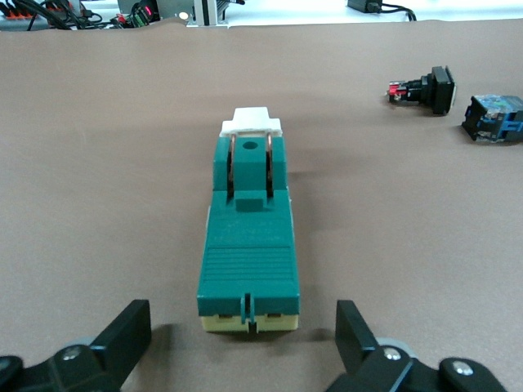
- the switch observed depth (millimeters): 153
- the switch aperture needed (millimeters): 44
